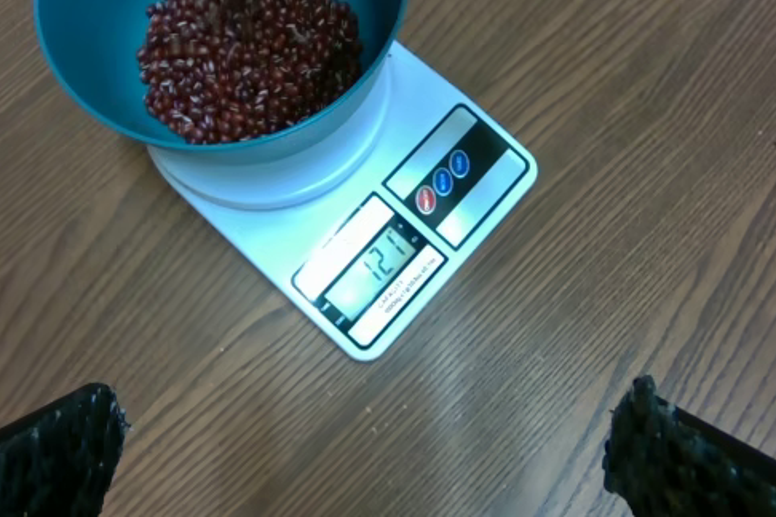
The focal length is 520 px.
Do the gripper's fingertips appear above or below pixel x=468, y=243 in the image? below
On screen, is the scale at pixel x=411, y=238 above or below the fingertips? above
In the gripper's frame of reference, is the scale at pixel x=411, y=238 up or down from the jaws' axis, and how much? down by 5.5 centimetres
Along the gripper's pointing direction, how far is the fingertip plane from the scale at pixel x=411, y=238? 18.1 centimetres
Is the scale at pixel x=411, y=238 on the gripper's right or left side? right
